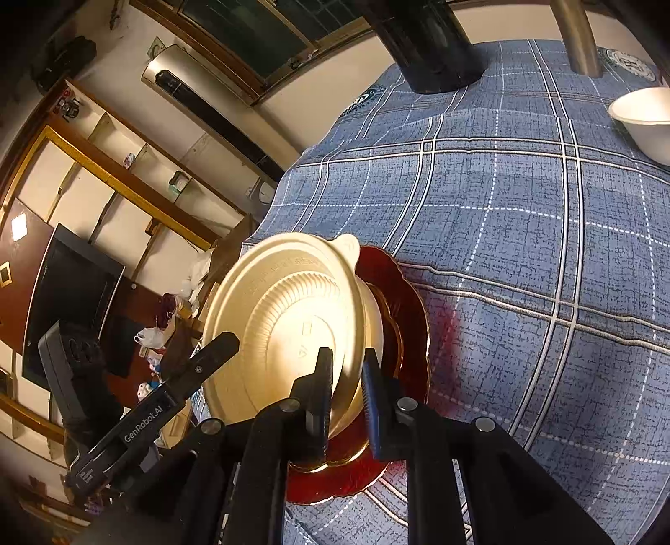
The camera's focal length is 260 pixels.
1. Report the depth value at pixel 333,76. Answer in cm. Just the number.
118.4
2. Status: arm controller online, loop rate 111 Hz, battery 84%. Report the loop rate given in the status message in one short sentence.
The loop rate is 111 Hz.
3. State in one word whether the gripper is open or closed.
Open
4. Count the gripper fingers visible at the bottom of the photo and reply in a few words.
Two fingers
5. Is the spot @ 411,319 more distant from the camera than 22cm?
no
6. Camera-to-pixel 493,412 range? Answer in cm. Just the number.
12.1
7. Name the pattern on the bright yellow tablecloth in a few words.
The tablecloth is blue, with white plaid lines.
